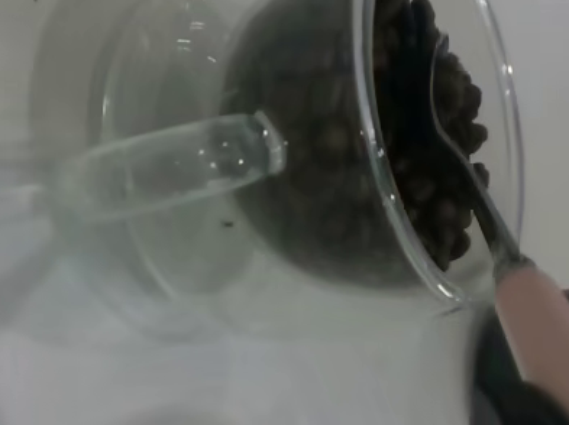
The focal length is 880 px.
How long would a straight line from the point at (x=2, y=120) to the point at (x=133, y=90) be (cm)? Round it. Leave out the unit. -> 4
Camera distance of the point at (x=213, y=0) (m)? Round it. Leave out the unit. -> 0.27
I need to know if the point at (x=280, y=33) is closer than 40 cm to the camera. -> yes
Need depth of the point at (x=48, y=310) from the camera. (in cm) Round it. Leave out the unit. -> 20
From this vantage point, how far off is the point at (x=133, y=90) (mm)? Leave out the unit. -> 231
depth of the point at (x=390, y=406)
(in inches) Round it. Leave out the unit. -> 13
